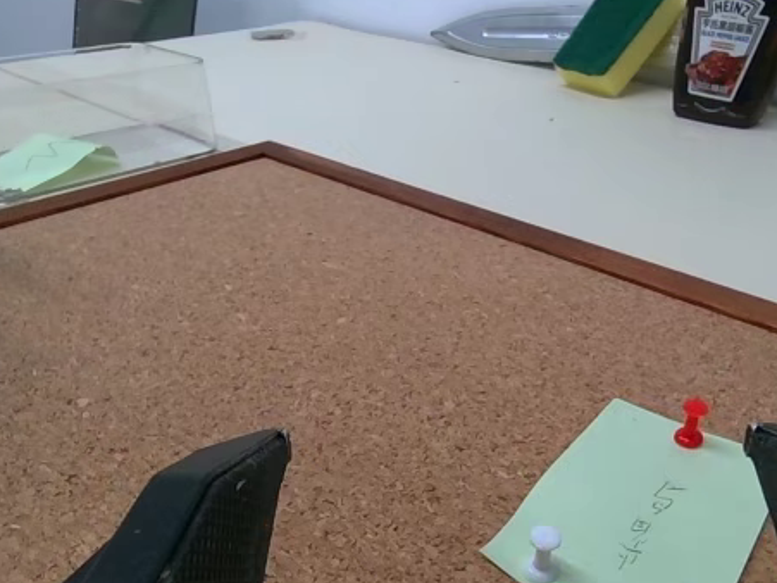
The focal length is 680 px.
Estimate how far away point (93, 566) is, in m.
0.07
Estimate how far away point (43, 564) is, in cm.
15.1
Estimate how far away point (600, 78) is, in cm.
58.5
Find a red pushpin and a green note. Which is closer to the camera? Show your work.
Red pushpin: at (688, 435), depth ~ 18.8 cm
Green note: at (653, 516), depth ~ 16.5 cm
Compare the depths: 16.5 < 18.8
Answer: green note
